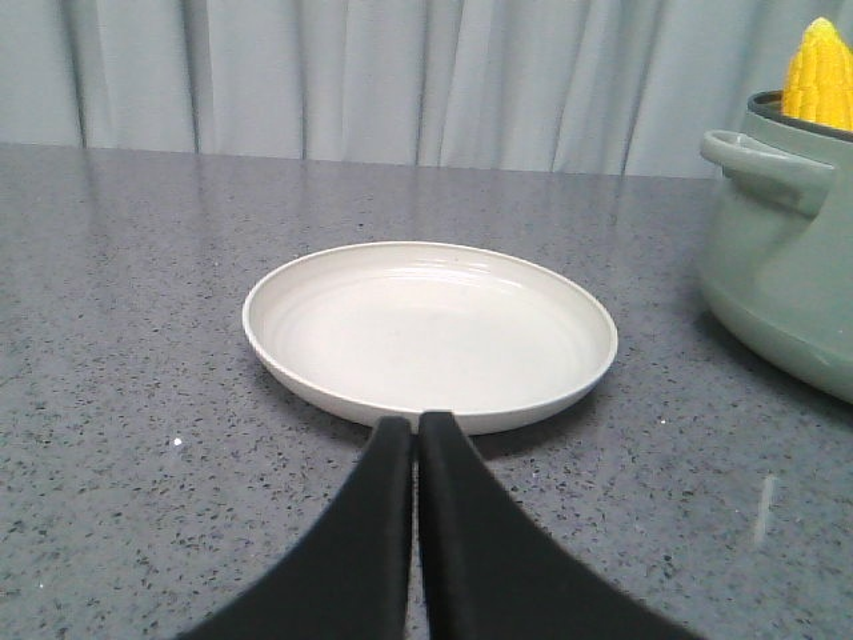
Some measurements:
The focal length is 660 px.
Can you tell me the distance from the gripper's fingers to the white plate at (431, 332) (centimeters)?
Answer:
Approx. 25.6 centimeters
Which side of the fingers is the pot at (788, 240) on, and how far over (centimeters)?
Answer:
Right: 18.9 centimeters
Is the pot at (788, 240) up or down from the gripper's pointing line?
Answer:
Down
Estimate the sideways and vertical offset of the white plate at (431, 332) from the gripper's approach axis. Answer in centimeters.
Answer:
Right: 1.5 centimeters; down: 8.8 centimeters
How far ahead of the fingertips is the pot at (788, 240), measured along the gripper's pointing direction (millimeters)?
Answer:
Approx. 209 millimeters
